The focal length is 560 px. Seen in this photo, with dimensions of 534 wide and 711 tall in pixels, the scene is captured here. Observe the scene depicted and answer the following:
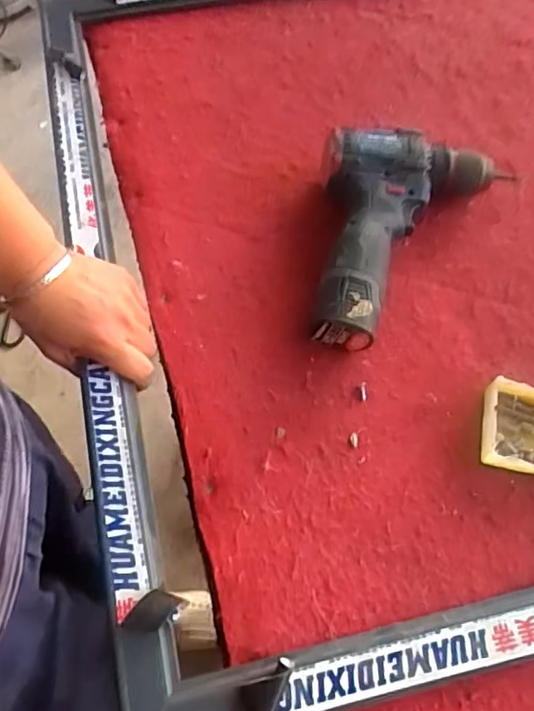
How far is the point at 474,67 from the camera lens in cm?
60.6

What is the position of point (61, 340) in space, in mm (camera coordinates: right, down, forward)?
(-152, -11, 414)

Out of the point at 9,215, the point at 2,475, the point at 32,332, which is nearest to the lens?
the point at 2,475

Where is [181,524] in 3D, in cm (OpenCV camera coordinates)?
(-17.8, 35.1, 116.2)

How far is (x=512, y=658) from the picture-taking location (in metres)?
0.361

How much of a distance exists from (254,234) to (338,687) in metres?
0.355

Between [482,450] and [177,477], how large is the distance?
87.5 cm

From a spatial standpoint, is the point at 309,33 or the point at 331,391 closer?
the point at 331,391

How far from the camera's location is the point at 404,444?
0.427 m

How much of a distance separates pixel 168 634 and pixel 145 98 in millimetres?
471

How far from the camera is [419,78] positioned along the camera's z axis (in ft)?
1.931

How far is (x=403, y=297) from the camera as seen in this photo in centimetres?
47.8

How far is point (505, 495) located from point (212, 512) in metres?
0.217

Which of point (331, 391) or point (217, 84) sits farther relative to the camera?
point (217, 84)

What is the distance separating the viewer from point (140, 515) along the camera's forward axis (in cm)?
39.2

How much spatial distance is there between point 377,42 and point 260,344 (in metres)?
0.392

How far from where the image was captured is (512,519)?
40.9cm

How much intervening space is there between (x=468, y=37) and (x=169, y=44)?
33.2cm

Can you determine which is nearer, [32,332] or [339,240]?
[32,332]

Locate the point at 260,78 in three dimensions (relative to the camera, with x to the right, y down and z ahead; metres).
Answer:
(-0.006, -0.281, 0.566)

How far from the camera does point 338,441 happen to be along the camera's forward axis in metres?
0.424

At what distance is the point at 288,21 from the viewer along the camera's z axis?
23.68 inches

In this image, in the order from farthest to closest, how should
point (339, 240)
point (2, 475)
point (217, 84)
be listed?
point (217, 84) > point (339, 240) > point (2, 475)
